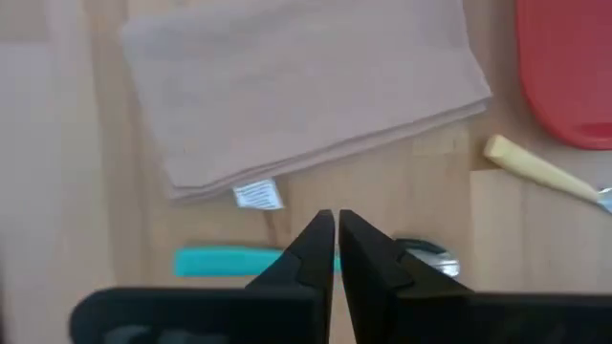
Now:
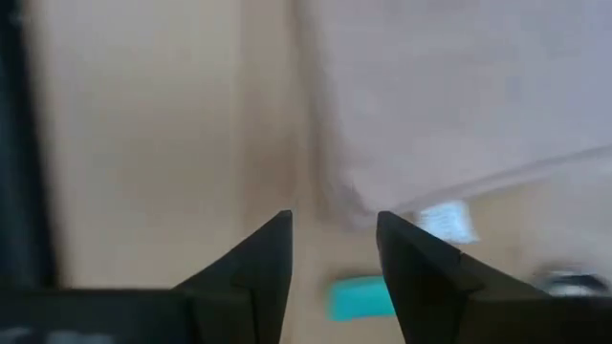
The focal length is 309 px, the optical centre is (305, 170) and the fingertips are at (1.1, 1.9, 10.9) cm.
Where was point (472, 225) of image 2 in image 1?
[279, 197]
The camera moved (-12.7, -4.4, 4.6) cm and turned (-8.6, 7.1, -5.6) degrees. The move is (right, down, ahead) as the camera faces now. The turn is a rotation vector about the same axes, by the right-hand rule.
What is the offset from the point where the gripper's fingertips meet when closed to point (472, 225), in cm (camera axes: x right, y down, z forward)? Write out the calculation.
Same point in image 1: (279, 197)
Lens distortion: small
Without the rotation = (279, 197) rotated by (8.6, -7.1, 5.6) degrees = (240, 146)
Shift in x = 240 − 472 = -232 px
Pixels from centre = 240 − 305 = -65 px
Depth = (focal length × move right − pixels from centre × move ahead) ÷ shift = (309 × (-12.7) − (-65) × 4.6) ÷ (-232) = (-3924.3 − (-299)) ÷ (-232) = -3625.3 ÷ (-232) = 15.6 cm
Right of the camera = (x − centre x) × depth ÷ focal length = (472 − 305) × 15.6 ÷ 309 = 8.4 cm
Down from the camera = (y − centre y) × depth ÷ focal length = (225 − 170) × 15.6 ÷ 309 = 2.8 cm
Offset = (right, down, depth) − fingertips = (8.4, 2.8, 15.6) − (1.1, 1.9, 10.9) = (7.3, 0.9, 4.7) cm
If I closed now, would that point be between the fingertips? no
